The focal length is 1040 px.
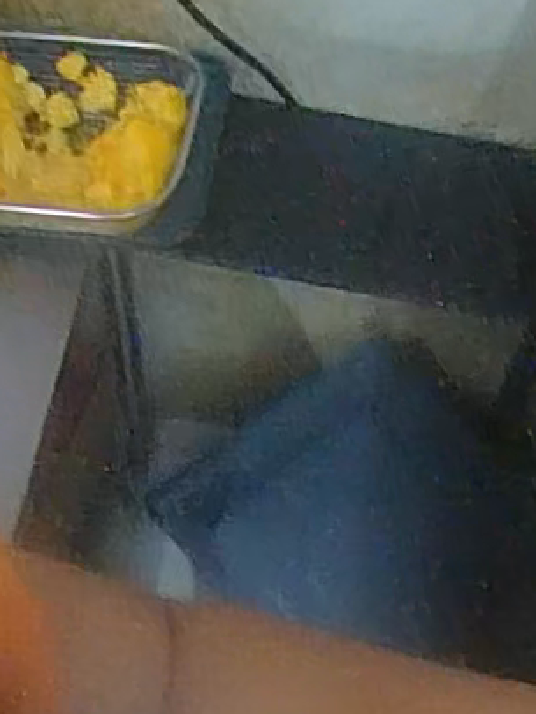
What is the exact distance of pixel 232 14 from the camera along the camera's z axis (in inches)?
36.81

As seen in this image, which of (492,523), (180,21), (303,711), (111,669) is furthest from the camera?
(492,523)

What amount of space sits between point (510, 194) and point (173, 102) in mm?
337

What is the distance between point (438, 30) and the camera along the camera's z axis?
0.96 meters

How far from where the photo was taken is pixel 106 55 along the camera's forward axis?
0.93m

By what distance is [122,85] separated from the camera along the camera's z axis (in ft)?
3.09

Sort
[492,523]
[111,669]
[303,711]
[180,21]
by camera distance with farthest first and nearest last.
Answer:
[492,523] > [180,21] > [111,669] > [303,711]

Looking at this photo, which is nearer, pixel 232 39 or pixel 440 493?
pixel 232 39

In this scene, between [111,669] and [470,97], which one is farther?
[470,97]

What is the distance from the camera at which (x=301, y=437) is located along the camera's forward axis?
1.26 m

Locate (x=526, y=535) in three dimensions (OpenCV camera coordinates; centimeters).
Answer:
(29.5, 20.4, 118.1)

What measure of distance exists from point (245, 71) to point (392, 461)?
1.698ft

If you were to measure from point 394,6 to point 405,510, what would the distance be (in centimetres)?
57.8

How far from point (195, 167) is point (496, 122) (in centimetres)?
29.0

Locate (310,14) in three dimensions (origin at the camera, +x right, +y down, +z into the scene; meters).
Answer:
(0.038, -0.309, 0.949)

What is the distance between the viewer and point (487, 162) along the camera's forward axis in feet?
3.32

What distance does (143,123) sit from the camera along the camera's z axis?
0.90 m

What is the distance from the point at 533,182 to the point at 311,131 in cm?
21.9

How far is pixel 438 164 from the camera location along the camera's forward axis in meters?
1.02

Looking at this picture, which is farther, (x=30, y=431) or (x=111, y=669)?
(x=30, y=431)

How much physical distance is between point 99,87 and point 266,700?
0.67 m

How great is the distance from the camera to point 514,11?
3.105 feet

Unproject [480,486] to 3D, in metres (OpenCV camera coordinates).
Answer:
(0.251, 0.152, 1.222)
